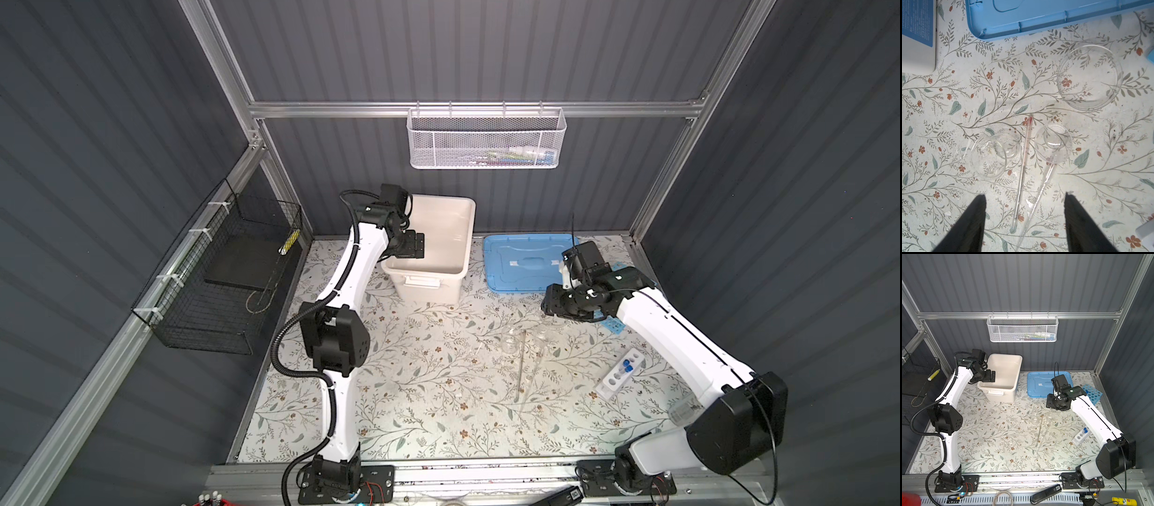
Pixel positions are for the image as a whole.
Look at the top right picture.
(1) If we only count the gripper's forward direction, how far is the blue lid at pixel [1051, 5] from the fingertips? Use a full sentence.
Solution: Along the tool axis, the blue lid at pixel [1051, 5] sits beyond the tool tip by 0.231 m.
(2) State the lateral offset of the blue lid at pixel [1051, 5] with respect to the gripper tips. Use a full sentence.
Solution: To line the gripper up with the blue lid at pixel [1051, 5], it needs to move 0.045 m right.
